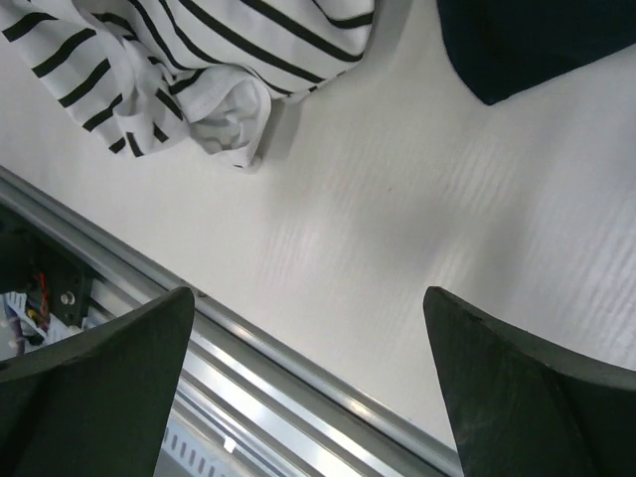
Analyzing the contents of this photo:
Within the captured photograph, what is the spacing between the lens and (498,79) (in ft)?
0.574

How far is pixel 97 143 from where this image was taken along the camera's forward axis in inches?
13.61

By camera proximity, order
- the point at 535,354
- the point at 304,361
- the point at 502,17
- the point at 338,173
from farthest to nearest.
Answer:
the point at 304,361, the point at 338,173, the point at 502,17, the point at 535,354

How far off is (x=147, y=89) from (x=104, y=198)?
0.166 meters

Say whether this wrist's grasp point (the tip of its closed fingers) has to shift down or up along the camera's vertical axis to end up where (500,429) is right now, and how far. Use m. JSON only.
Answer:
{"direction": "down", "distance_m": 0.023}

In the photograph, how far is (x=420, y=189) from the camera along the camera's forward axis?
0.709ft

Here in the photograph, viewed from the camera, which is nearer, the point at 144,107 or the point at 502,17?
the point at 502,17

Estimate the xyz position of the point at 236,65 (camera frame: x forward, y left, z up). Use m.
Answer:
(0.220, 0.046, 0.100)

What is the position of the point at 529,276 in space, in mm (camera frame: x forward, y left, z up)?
(196, -107, -18)

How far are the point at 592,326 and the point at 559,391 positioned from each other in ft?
0.488

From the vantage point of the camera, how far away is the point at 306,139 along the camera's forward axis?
0.246m

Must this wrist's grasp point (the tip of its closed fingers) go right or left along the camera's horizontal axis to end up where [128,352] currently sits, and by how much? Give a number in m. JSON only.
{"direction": "left", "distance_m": 0.043}

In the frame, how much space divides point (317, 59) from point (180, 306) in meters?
0.138

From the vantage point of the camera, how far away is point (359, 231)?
237mm

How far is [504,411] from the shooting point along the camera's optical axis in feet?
0.288

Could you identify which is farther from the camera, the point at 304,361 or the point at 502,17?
the point at 304,361

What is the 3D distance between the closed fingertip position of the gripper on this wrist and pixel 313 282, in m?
0.108

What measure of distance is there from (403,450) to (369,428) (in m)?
0.025

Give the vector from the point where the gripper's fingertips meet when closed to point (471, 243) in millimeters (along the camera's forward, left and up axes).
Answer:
(58, -86, 19)

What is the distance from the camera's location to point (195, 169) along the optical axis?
0.965ft

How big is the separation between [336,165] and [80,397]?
0.189 m

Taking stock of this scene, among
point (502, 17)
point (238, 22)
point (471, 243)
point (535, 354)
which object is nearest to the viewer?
point (535, 354)

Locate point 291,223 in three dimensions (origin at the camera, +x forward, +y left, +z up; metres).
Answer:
(0.259, 0.017, 0.012)

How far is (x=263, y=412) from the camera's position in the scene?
11.48 inches

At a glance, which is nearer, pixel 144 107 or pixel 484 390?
pixel 484 390

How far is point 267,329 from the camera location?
0.281m

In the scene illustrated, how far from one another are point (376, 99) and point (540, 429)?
0.189 meters
